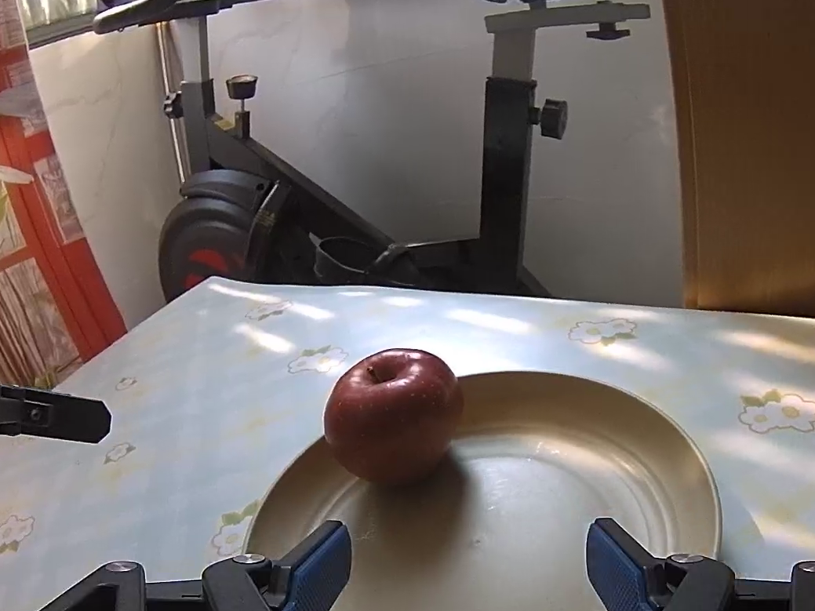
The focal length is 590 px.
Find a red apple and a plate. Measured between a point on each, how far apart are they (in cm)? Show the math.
Red apple: at (393, 412), depth ≈ 25.1 cm
Plate: at (467, 590), depth ≈ 22.7 cm
Difference across the image ≈ 7.7 cm
Depth difference = 25.1 - 22.7 = 2.4 cm
Total distance = √(difference across the image² + depth difference²) = √(7.7² + 2.4²) = 8.1 cm
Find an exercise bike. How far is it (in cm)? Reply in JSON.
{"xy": [249, 218], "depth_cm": 95.3}
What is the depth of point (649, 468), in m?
0.252
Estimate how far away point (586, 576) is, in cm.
22.0
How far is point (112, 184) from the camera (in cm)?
109.0
